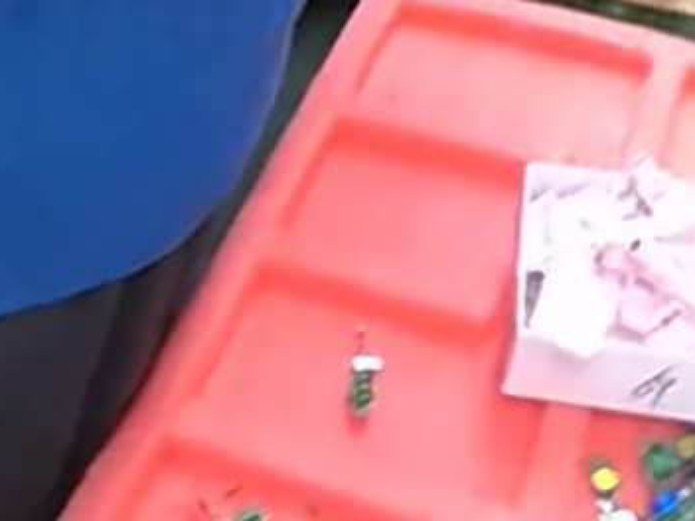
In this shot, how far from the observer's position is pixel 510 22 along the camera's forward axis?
744mm

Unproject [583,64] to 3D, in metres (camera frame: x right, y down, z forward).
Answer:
(0.135, -0.113, 0.723)

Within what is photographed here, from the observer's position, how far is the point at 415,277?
0.62 meters

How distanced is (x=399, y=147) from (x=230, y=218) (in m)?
0.10

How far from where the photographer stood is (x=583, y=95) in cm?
70.8

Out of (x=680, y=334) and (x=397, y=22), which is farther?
(x=397, y=22)

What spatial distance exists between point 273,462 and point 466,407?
0.298 ft

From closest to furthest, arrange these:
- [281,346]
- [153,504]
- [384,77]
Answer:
[153,504] < [281,346] < [384,77]

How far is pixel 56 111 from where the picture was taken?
390mm

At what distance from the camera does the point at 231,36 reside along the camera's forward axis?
0.42 meters

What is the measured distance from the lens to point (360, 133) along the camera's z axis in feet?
2.23

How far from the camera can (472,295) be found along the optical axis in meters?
0.61

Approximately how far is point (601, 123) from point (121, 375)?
317mm

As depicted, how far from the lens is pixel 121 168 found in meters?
0.42

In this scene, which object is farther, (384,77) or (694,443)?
(384,77)

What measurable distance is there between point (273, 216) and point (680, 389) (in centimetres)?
22.1

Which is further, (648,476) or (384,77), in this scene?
(384,77)

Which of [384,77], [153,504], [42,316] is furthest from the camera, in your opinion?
[384,77]

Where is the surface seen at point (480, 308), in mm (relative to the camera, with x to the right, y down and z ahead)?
(63, 23, 602)

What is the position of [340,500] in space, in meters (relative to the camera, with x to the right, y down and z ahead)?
(-0.003, 0.103, 0.545)

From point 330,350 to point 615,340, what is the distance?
0.450 feet

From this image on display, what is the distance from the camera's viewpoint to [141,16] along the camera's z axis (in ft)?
1.27

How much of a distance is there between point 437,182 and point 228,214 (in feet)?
0.36
